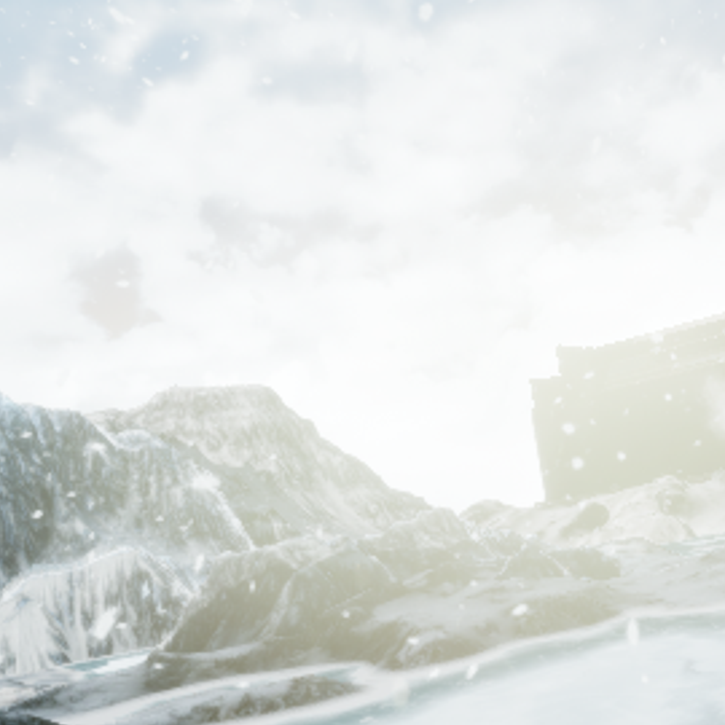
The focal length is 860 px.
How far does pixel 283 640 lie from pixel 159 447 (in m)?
12.7

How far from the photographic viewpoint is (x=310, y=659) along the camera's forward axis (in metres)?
7.36

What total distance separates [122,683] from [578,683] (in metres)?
3.87

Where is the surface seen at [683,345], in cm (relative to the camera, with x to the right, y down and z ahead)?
(889, -45, 2248)

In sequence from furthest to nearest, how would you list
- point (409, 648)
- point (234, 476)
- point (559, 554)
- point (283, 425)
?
point (283, 425) > point (234, 476) > point (559, 554) > point (409, 648)

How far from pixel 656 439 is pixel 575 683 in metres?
17.2

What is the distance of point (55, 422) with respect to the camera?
806 inches

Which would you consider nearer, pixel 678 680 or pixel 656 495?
pixel 678 680

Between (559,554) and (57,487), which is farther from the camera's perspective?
(57,487)

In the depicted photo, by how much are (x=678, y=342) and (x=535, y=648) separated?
19390mm

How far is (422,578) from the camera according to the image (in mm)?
8396

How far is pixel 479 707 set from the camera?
222 inches

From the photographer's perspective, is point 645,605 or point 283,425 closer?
point 645,605

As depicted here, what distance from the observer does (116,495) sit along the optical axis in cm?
1886

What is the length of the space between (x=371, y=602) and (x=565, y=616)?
6.73 feet

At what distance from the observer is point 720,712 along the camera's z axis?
457 cm

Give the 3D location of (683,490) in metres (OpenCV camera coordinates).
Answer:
(6.38, 2.55, 16.17)

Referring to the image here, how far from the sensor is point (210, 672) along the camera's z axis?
7.63 m

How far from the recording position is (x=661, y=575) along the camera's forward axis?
8.57m

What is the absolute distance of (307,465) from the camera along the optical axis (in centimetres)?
2325

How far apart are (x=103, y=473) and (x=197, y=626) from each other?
1129 centimetres

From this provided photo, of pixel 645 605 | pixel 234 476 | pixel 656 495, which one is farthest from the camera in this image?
pixel 234 476

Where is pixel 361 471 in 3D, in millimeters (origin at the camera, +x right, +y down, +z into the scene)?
(140, 2944, 23496)
